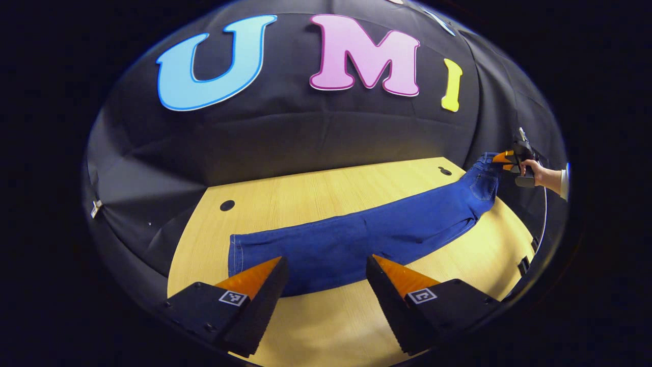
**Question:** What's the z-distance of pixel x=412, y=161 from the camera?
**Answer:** 661mm

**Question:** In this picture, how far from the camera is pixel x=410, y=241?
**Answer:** 321mm

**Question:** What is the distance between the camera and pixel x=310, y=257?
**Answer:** 308mm

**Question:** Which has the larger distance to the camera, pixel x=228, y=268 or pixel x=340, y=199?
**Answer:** pixel x=340, y=199

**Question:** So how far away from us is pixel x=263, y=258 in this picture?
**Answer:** 305mm

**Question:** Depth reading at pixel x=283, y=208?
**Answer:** 453mm

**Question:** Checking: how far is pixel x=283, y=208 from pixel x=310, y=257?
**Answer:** 195mm

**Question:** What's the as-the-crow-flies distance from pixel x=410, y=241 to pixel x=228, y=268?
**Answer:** 420mm

